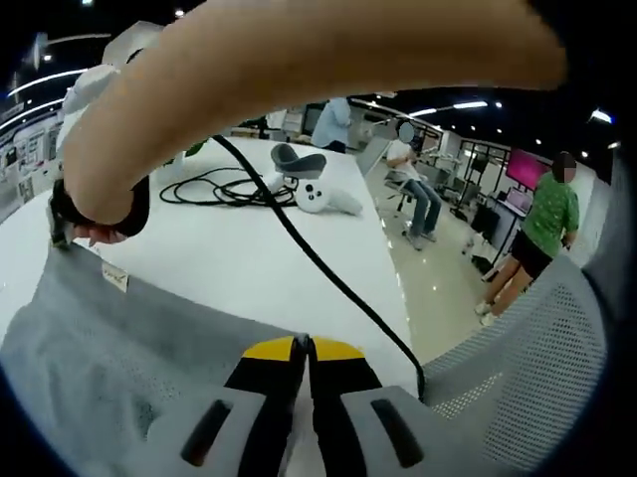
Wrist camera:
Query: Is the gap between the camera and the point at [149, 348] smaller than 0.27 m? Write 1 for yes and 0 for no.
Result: 1
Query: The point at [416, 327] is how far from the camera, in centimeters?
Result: Its depth is about 123.7 cm.
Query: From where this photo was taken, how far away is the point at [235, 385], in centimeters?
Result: I'd estimate 6.2 cm.
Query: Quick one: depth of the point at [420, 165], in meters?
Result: Somewhere near 4.485 m.
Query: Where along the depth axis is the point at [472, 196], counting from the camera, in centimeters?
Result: The point at [472, 196] sits about 425.0 cm away.
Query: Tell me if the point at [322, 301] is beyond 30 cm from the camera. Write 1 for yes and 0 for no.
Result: 0
